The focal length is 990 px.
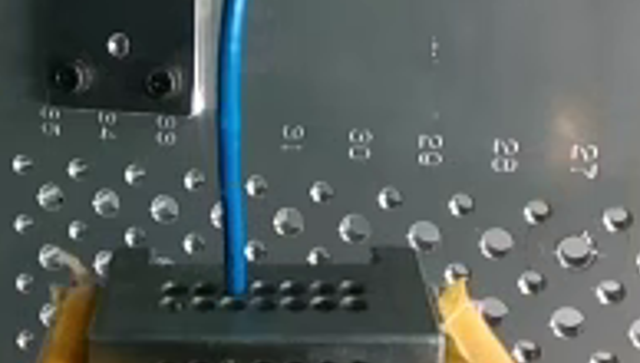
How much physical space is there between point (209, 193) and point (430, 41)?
8.0cm

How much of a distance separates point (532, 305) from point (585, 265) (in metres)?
0.02

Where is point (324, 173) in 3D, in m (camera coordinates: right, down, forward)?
(0.001, -0.002, 0.288)

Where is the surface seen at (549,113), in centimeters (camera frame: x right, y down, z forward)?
(6.0, -1.8, 26.9)

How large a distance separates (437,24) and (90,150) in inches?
4.46

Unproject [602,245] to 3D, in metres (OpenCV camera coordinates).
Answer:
(0.075, 0.017, 0.272)

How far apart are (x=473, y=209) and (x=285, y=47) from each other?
0.07m

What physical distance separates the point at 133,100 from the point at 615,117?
0.14 meters

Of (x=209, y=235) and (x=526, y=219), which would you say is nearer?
(x=526, y=219)

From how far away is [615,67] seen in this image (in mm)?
262

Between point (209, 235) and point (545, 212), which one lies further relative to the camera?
point (209, 235)

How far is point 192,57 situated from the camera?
285mm

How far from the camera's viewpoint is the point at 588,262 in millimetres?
273

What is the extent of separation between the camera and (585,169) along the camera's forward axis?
269 millimetres

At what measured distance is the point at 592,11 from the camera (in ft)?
0.86

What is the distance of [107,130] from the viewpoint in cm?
30.3

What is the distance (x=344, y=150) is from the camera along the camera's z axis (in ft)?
0.94

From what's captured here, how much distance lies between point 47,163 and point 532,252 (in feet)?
0.49

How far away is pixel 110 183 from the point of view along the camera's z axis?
30.6cm

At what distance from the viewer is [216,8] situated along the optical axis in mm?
291
